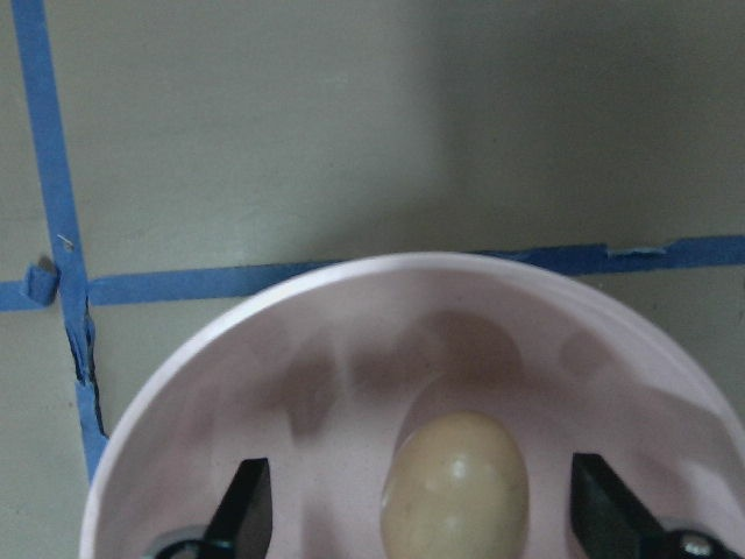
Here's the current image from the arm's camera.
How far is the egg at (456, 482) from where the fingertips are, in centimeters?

The distance from the fingertips to the egg at (456, 482) is 1.7 cm.

